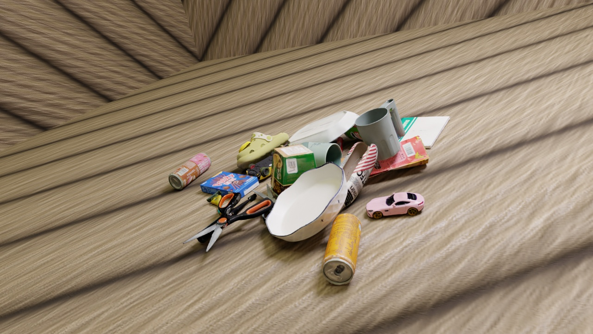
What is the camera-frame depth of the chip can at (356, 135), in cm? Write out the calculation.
Opposite edges: (344, 134), (404, 130)
True size parallel to the image plane ≈ 16.8 cm
Apparent size = √((404 - 344)² + (134 - 130)²) = 60 px
Focal length ≈ 430 px
Depth = focal length × true size / apparent size = 430 × 16.8 / 60 = 120.4 cm
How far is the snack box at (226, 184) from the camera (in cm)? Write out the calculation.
Opposite edges: (202, 183), (254, 188)
True size parallel to the image plane ≈ 14.8 cm
Apparent size = √((254 - 202)² + (188 - 183)²) = 52 px
Depth = focal length × true size / apparent size = 430 × 14.8 / 52 = 122.4 cm
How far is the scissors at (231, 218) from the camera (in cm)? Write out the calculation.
Opposite edges: (183, 242), (257, 194)
True size parallel to the image plane ≈ 20.3 cm
Apparent size = √((257 - 183)² + (242 - 194)²) = 88 px
Depth = focal length × true size / apparent size = 430 × 20.3 / 88 = 99.2 cm
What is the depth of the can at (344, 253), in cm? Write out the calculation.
Opposite edges: (351, 214), (334, 284)
True size parallel to the image plane ≈ 13.4 cm
Apparent size = √((351 - 334)² + (284 - 214)²) = 72 px
Depth = focal length × true size / apparent size = 430 × 13.4 / 72 = 80.0 cm
